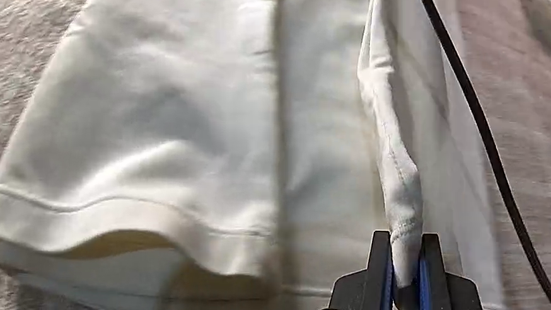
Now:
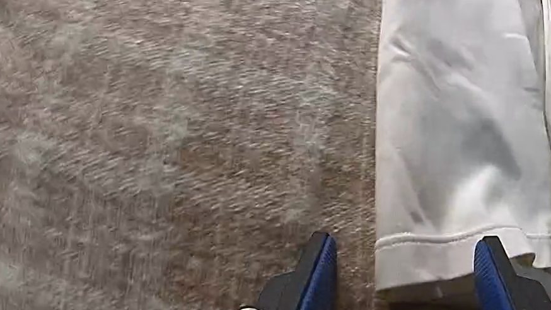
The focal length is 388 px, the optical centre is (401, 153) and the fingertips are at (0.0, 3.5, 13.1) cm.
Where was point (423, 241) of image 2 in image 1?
[15, 197]
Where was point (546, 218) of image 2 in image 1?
[259, 209]
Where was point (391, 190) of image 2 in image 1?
[8, 149]
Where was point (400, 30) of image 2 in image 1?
[86, 10]
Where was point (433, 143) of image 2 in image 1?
[75, 107]
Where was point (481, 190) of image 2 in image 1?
[136, 162]
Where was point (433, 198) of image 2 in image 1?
[59, 163]
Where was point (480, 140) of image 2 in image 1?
[159, 110]
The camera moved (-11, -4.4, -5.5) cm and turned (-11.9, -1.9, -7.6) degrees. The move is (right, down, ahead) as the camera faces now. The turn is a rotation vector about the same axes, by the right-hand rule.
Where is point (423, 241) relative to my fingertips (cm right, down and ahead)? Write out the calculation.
Same point in image 1: (15, 197)
Lens distortion: too large to triangulate
Depth by eye ≈ 13.1 cm
Right of the camera = (x − centre x) × depth ÷ focal length = (423 − 401) × 13.1 ÷ 388 = 0.7 cm
Down from the camera = (y − centre y) × depth ÷ focal length = (241 − 153) × 13.1 ÷ 388 = 3.0 cm
Offset = (right, down, depth) − fingertips = (0.7, 3.0, 13.1) − (0.0, 3.5, 13.1) = (0.7, -0.5, 0.0) cm
Between the fingers? yes
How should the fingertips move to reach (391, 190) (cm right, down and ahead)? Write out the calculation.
Same point in image 1: (8, 149)
Lens distortion: too large to triangulate
Depth by eye ≈ 13.4 cm
Right of the camera = (x − centre x) × depth ÷ focal length = (391 − 401) × 13.4 ÷ 388 = -0.3 cm
Down from the camera = (y − centre y) × depth ÷ focal length = (190 − 153) × 13.4 ÷ 388 = 1.3 cm
Offset = (right, down, depth) − fingertips = (-0.3, 1.3, 13.4) − (0.0, 3.5, 13.1) = (-0.3, -2.2, 0.3) cm
Between the fingers? no
